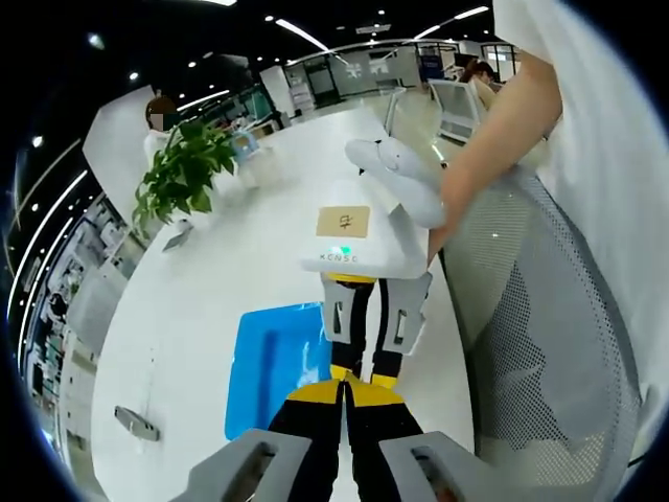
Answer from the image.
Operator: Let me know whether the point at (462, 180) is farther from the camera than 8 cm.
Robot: Yes
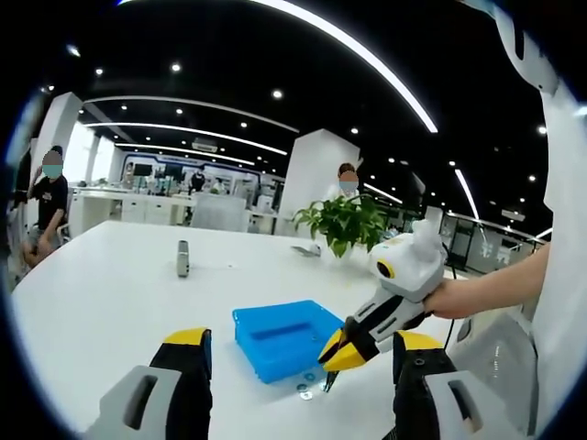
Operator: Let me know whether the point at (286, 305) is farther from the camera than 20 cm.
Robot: Yes
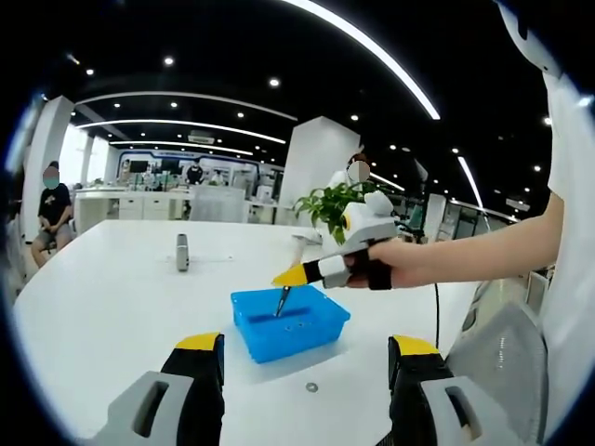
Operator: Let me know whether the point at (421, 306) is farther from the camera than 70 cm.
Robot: No
